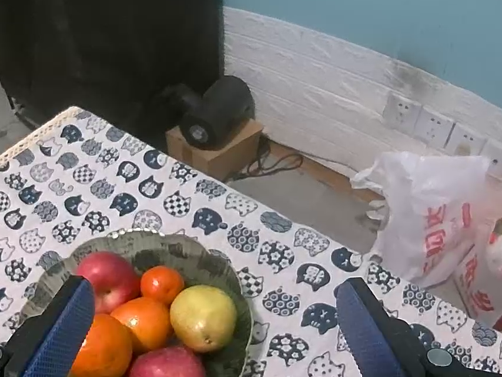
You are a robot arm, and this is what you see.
farther from camera: the white plastic bag at (425, 236) or the green bowl? Return JSON.
Answer: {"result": "white plastic bag"}
The green apple less wide than 8cm? Return JSON.
Answer: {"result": true}
Estimate depth: the cardboard box at (239, 151). Answer in cm. Return JSON.
Answer: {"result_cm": 102.9}
Tell me the distance from the viewpoint to the green apple. Answer in cm. Return JSON.
Answer: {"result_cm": 31.3}
